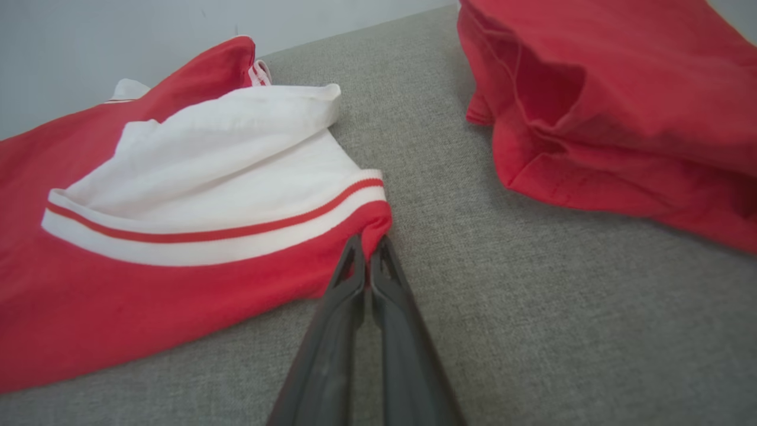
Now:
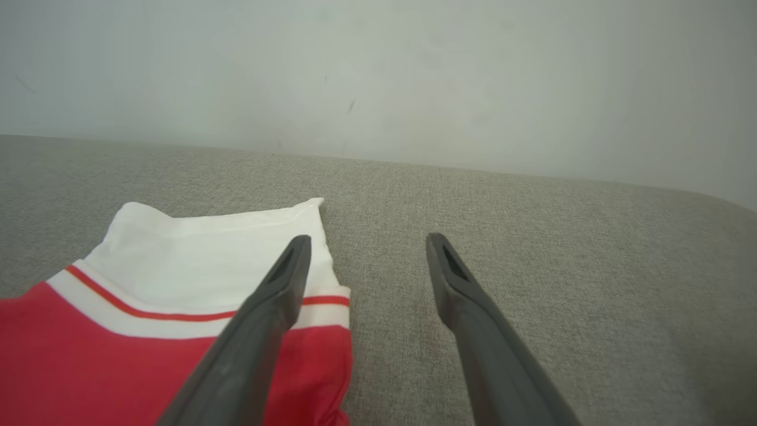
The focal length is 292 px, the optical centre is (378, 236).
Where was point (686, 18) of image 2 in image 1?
out of view
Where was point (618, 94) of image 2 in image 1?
out of view
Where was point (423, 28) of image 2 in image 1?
out of view
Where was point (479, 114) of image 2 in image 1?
out of view
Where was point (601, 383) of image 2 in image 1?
[406, 81]
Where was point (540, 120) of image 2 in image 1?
out of view
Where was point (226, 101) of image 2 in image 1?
[140, 68]
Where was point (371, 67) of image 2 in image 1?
out of view
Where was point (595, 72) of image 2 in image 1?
out of view
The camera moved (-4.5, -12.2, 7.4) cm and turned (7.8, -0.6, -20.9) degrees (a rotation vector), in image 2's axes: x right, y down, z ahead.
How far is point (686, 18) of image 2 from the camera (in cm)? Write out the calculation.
Same point in image 1: out of view, so can't triangulate
Estimated depth ≈ 23.0 cm
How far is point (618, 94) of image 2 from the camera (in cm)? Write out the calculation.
Same point in image 1: out of view, so can't triangulate
Estimated depth ≈ 28.3 cm
